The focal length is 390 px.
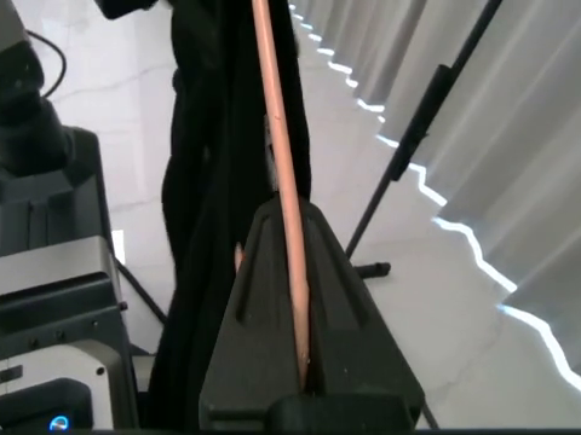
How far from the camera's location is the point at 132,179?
1.43 metres

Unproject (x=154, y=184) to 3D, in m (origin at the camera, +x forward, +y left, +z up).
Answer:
(1.436, 0.515, 0.127)

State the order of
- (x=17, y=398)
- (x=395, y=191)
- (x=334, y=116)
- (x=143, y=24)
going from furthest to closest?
(x=143, y=24)
(x=334, y=116)
(x=395, y=191)
(x=17, y=398)

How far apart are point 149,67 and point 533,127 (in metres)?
1.71

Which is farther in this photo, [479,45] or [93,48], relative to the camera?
[93,48]

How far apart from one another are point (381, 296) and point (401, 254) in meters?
0.21

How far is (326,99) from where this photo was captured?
2072 millimetres

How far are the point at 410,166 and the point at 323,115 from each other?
0.49 meters

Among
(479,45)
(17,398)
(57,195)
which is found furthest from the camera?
(479,45)

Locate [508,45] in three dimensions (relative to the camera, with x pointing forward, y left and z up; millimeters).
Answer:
(1320, -700, 556)

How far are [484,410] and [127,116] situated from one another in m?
1.69

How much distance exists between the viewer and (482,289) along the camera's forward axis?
4.663 ft

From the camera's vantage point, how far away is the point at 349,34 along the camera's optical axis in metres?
2.18

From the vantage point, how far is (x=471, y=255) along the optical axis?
151.7 centimetres

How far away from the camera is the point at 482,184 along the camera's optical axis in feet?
4.81

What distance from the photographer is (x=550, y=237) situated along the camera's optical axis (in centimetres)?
127.5

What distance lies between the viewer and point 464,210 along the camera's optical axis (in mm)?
1553

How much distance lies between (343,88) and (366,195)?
808 millimetres

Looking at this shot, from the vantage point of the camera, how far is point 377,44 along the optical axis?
1.98 metres

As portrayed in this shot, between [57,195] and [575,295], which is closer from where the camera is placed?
[57,195]

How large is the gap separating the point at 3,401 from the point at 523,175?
146.7cm

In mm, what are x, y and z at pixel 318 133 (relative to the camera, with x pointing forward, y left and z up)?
(1849, -128, 394)

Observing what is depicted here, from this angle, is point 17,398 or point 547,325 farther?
point 547,325
